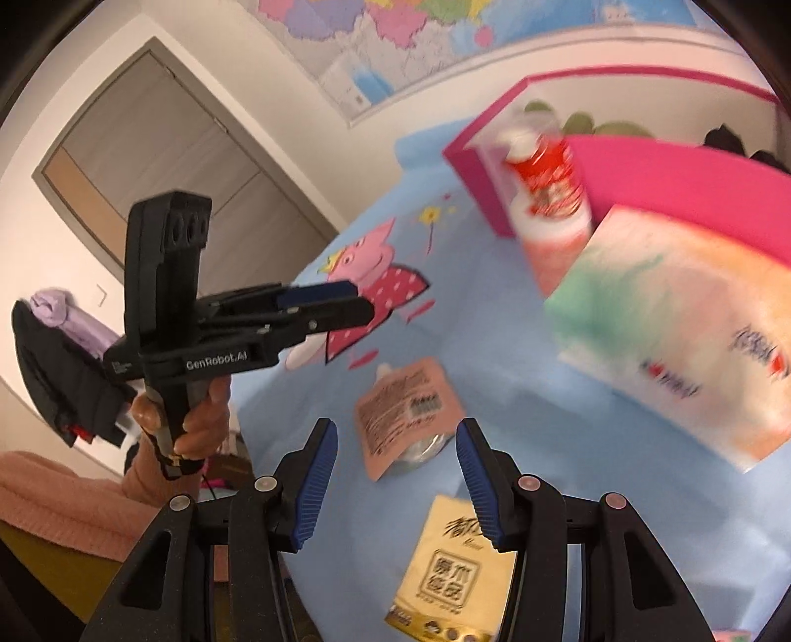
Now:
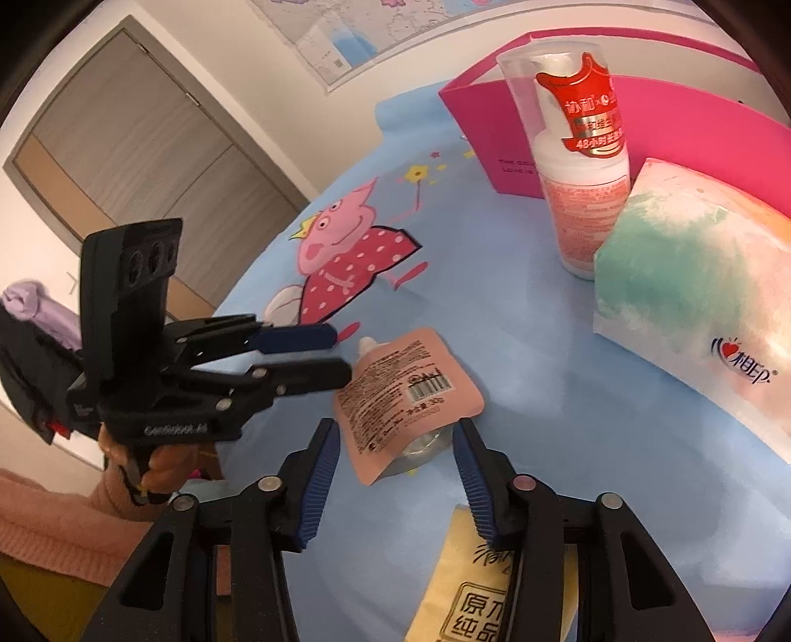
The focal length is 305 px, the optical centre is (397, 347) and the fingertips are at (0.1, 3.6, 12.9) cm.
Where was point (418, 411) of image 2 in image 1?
[415, 425]
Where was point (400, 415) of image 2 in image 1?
[401, 427]
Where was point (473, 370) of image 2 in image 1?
[461, 393]
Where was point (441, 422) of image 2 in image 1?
[432, 435]
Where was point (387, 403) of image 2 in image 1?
[393, 418]
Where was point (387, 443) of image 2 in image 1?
[390, 449]
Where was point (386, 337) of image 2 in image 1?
[398, 364]
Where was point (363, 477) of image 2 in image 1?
[371, 474]
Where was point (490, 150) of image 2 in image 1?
[488, 201]
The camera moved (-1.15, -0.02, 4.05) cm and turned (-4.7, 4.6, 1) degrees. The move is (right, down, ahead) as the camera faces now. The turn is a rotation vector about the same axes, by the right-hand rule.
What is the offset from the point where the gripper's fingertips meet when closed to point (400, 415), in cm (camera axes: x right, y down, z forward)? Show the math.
In image 1: (401, 427)
Lens distortion: small
Corrected for the turn = (401, 427) rotated by (4.7, -4.6, -1) degrees = (378, 401)
Shift in x = 378 - 400 = -22 px
Pixels from centre = 378 - 397 = -19 px
Depth = (focal length · move right - pixels from centre · move ahead) / shift = (305 · (-1.15) - (-19) · 4.05) / (-22) = (-350.75 - (-76.95)) / (-22) = -273.8 / (-22) = 12.4 cm
Right of the camera = (x - centre x) · depth / focal length = (400 - 397) · 12.4 / 305 = 0.1 cm
Down from the camera = (y - centre y) · depth / focal length = (415 - 347) · 12.4 / 305 = 2.8 cm
From the fingertips = (right, down, depth) - fingertips = (0.1, 2.8, 12.4) - (0.1, 3.6, 12.9) = (0.0, -0.8, -0.5) cm
Would closing now pinch that exact spot? yes
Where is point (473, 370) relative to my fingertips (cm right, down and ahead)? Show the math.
In image 1: (461, 393)
Lens distortion: small
Corrected for the turn = (461, 393) rotated by (4.7, -4.6, -1) degrees = (436, 366)
Shift in x = 436 - 473 = -37 px
Pixels from centre = 436 - 397 = 39 px
Depth = (focal length · move right - pixels from centre · move ahead) / shift = (305 · (-1.15) - 39 · 4.05) / (-37) = (-350.75 - 157.95) / (-37) = -508.7 / (-37) = 13.7 cm
Right of the camera = (x - centre x) · depth / focal length = (473 - 397) · 13.7 / 305 = 3.4 cm
Down from the camera = (y - centre y) · depth / focal length = (370 - 347) · 13.7 / 305 = 1.0 cm
From the fingertips = (right, down, depth) - fingertips = (3.4, 1.0, 13.7) - (0.1, 3.6, 12.9) = (3.3, -2.6, 0.8) cm
Would closing now pinch that exact spot? no
